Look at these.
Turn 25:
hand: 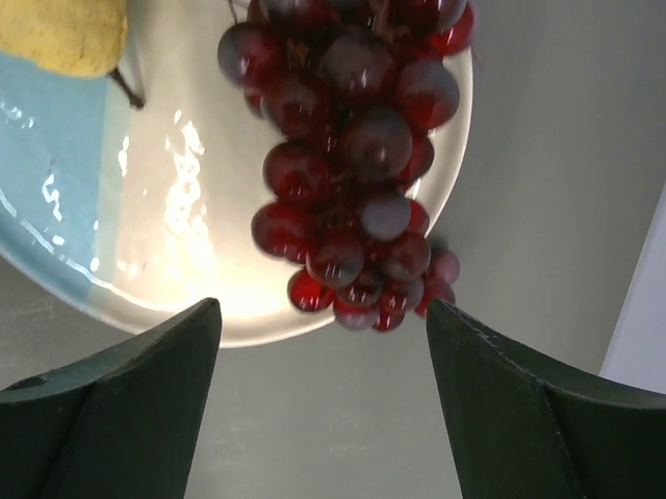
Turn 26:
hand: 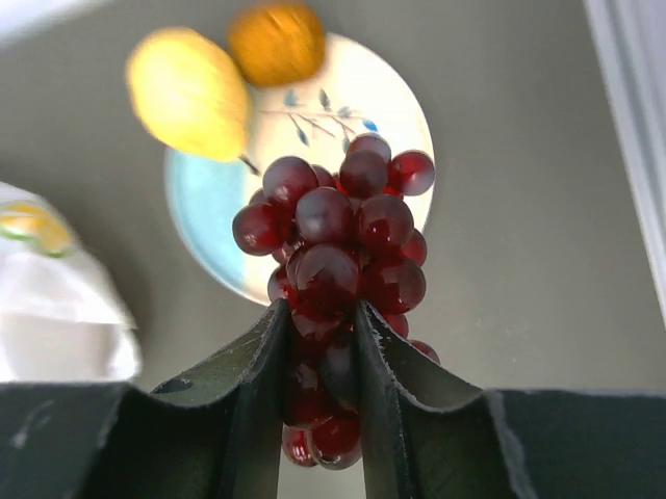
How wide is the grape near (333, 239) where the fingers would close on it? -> 2.1 cm.
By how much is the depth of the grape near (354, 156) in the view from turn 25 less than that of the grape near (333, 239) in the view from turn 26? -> 3.0 cm.
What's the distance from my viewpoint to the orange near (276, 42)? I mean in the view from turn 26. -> 26.3 cm.
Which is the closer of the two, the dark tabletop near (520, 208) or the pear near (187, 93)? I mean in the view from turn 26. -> The pear.
